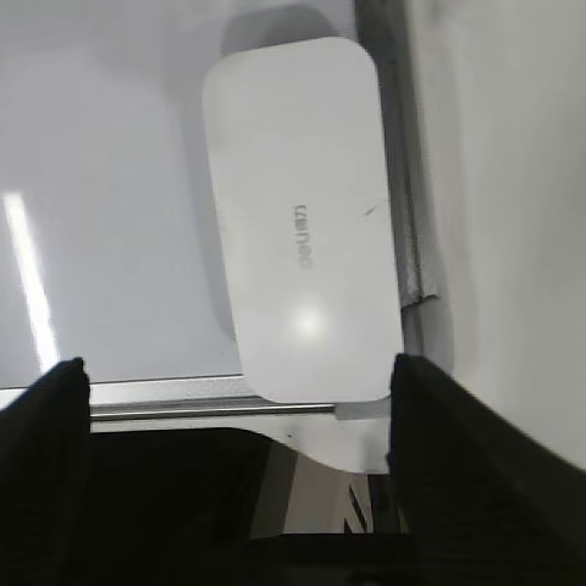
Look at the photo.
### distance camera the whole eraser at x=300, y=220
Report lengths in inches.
About 8.3 inches.

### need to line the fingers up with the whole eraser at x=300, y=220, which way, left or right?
Right.

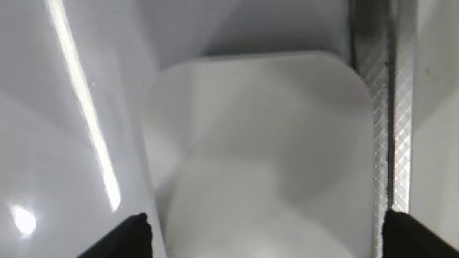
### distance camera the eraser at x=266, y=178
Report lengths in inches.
About 4.4 inches.

